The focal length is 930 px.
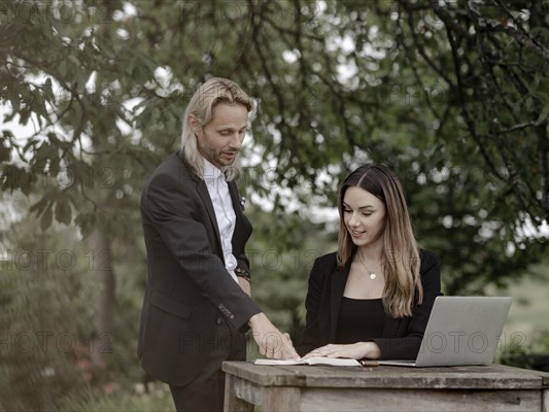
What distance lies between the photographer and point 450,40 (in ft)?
20.6

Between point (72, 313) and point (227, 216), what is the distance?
5422 millimetres

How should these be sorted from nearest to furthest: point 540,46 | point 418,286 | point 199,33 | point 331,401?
point 331,401 → point 418,286 → point 540,46 → point 199,33

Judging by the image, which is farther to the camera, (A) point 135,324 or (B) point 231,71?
(A) point 135,324

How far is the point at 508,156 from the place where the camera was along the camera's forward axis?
6217mm

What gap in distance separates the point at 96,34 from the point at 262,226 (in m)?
4.18

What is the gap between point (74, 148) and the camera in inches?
254

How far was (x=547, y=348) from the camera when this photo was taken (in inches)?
367

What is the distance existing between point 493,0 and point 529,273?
19.7ft

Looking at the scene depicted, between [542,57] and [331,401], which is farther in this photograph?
[542,57]

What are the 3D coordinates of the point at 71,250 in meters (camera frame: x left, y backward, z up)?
(2.17, -9.97, -0.48)

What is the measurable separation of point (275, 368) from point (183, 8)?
262 inches

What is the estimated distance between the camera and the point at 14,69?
5.59 metres

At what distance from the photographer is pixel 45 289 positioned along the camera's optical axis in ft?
27.7

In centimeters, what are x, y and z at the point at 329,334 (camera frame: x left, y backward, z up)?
(-21, -365, -50)

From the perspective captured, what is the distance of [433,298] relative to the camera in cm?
355

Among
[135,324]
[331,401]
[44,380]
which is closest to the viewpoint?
[331,401]

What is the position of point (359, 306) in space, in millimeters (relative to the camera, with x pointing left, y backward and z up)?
(-331, -3605, -389)

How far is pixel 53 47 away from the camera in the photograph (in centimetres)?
540

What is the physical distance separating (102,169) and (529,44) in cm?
283

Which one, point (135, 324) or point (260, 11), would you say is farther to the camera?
point (135, 324)

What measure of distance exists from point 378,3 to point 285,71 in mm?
1456

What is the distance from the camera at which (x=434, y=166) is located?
18.8ft
